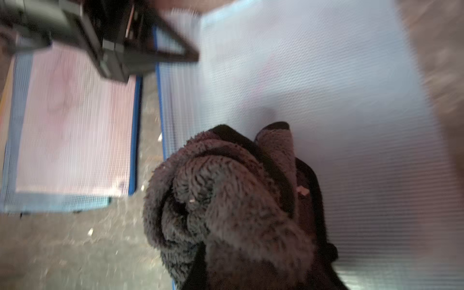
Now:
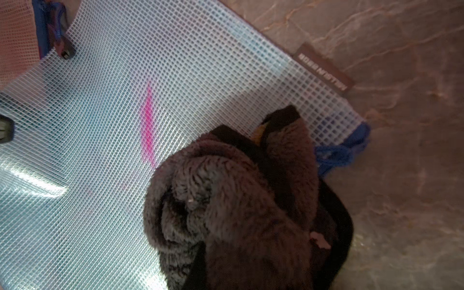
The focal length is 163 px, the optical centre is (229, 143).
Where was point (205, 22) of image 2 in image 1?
out of view
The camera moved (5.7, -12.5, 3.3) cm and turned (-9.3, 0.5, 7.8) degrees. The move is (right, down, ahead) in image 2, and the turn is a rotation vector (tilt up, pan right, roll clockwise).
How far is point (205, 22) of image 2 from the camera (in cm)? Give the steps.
Same point in image 1: out of view, so can't triangulate
Estimated depth: about 11.2 cm
